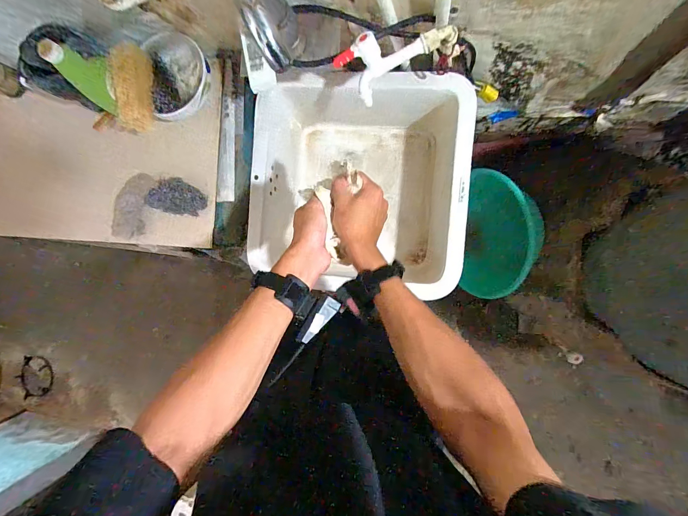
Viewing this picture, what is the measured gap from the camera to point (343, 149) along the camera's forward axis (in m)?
0.866

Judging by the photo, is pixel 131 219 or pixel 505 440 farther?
pixel 131 219

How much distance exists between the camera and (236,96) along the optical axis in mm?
688

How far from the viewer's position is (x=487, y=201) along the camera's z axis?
95.9cm

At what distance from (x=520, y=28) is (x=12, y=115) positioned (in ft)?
3.631

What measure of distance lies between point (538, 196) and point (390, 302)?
963mm

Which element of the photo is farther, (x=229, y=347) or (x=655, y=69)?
(x=655, y=69)

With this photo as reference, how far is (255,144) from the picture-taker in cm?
70.2

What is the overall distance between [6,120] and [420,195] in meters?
1.006

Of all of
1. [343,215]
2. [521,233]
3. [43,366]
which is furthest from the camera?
[43,366]

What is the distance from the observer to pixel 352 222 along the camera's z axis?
0.438 meters

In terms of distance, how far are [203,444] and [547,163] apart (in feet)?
3.827

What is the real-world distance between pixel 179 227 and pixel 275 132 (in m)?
0.290

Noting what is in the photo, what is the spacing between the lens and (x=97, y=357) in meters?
1.644

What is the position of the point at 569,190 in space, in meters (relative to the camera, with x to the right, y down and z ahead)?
(0.712, -0.214, 1.039)

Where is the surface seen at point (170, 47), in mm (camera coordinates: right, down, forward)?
(-332, -402, 628)

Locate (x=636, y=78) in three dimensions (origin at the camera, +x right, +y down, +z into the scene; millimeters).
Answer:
(586, -361, 659)

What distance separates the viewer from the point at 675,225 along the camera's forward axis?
60.2 centimetres

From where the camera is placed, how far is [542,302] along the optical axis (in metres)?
0.925

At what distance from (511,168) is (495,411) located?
1011 millimetres

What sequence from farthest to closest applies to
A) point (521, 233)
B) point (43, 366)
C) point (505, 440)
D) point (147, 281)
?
point (43, 366), point (147, 281), point (521, 233), point (505, 440)

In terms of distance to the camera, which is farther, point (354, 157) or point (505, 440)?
point (354, 157)

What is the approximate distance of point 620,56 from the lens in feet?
2.098
